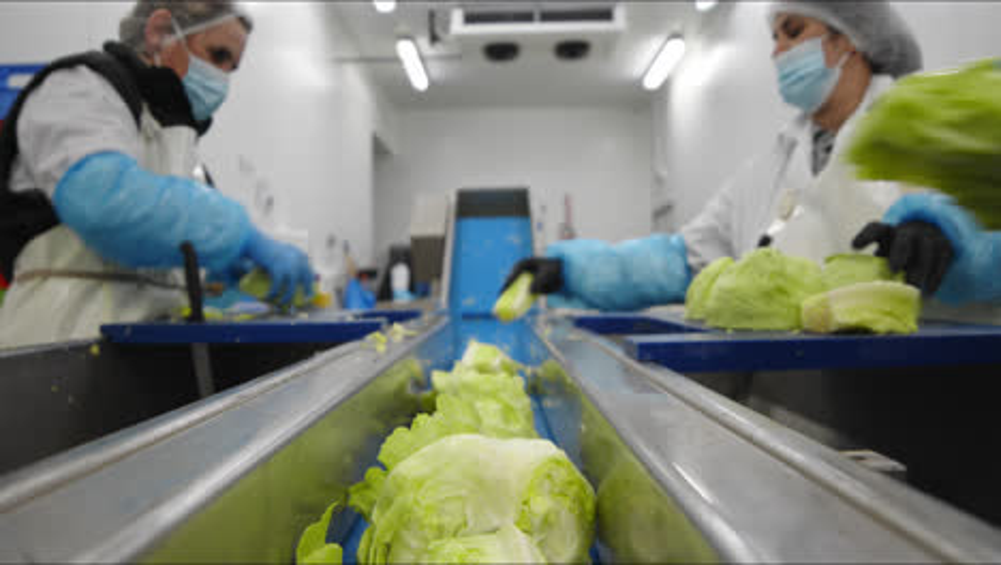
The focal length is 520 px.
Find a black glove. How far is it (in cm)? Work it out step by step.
Location: (912, 251)
Opposite edges: (863, 230), (948, 268)
Size in the image = √((948 - 863)² + (268 - 230)²) = 93 px
Real size ≈ 13.0 cm
Distance = focal length · real size / size in the image = 520 · 13.0 / 93 = 72.7 cm
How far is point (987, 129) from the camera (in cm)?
41.2
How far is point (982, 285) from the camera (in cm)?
74.0
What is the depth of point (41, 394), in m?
0.78
